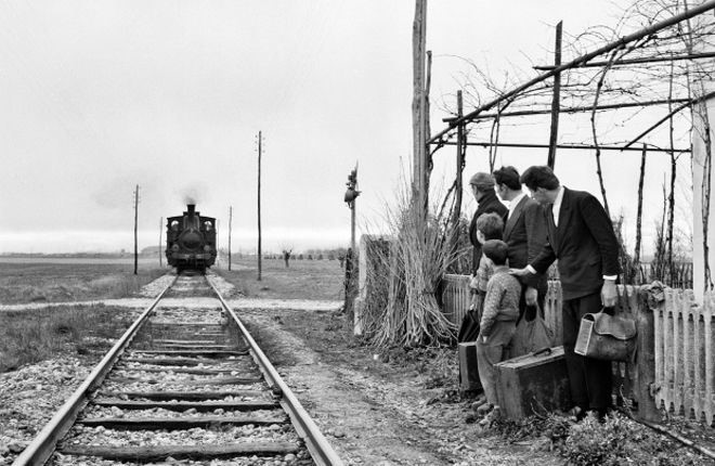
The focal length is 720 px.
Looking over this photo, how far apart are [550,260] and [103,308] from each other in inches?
508

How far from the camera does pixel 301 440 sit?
4.73m

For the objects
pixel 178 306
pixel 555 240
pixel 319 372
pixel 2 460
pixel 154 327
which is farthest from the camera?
pixel 178 306

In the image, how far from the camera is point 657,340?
4.90m

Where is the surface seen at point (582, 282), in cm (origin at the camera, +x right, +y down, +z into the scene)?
(155, 34, 494)

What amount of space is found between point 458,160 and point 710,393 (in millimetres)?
5155

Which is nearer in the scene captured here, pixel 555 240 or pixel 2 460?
pixel 2 460

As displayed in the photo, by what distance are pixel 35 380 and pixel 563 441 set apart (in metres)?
5.18

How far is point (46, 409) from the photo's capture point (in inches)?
234

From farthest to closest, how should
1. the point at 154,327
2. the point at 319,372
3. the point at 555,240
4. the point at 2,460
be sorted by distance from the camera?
the point at 154,327 > the point at 319,372 > the point at 555,240 > the point at 2,460

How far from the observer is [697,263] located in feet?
28.0

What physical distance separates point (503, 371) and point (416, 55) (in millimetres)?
5761

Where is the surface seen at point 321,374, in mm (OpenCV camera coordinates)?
(-396, 1544, 7848)

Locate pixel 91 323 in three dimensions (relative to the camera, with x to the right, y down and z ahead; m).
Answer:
(-4.58, 1.56, 12.36)

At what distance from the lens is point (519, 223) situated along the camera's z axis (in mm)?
5789

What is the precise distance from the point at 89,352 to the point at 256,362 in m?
2.47

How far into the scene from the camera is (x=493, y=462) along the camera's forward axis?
4.58m

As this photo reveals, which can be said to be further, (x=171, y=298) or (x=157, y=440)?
(x=171, y=298)

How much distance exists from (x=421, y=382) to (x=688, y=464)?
345 centimetres

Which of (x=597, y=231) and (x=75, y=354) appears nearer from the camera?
(x=597, y=231)

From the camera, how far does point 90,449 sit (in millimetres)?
4473

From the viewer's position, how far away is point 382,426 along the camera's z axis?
5508 millimetres

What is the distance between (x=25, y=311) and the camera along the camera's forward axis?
15562 mm
